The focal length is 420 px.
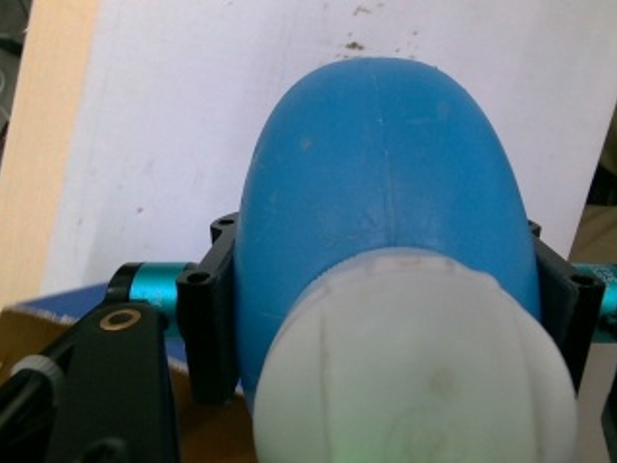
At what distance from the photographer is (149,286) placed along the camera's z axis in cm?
9.0

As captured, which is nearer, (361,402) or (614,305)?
(361,402)

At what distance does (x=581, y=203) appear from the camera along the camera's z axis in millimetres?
360

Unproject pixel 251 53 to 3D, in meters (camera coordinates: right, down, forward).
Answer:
(-0.054, -0.172, 0.406)

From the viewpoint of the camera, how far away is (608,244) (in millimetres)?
469

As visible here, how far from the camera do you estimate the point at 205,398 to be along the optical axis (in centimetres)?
9.1

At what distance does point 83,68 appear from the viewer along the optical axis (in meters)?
0.441

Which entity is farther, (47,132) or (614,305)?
(47,132)

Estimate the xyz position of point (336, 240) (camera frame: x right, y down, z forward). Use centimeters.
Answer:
(0.5, 0.2, 8.0)

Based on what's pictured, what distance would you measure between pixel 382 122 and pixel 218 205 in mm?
349

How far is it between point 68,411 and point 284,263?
0.136 ft

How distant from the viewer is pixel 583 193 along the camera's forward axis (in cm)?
36.0

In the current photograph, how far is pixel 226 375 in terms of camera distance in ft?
0.296

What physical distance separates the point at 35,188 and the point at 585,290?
0.528 metres

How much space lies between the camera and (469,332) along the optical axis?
58mm

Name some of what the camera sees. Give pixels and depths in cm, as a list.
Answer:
- bottle [388, 203]: 8.1 cm

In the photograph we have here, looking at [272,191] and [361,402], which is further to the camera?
[272,191]
